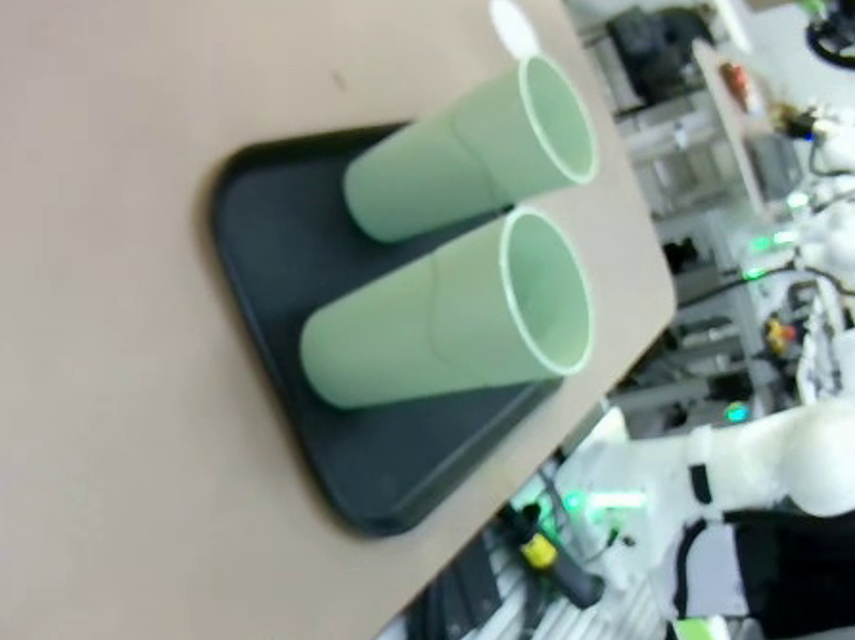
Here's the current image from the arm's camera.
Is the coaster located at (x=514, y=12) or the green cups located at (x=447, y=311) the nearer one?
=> The green cups
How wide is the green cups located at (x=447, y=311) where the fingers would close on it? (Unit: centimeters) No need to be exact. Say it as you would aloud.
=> Seven centimetres
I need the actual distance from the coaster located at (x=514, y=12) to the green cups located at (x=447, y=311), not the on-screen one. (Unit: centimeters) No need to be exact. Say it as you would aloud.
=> Sixty-one centimetres
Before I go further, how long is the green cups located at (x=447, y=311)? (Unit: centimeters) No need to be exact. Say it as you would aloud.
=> Seventeen centimetres
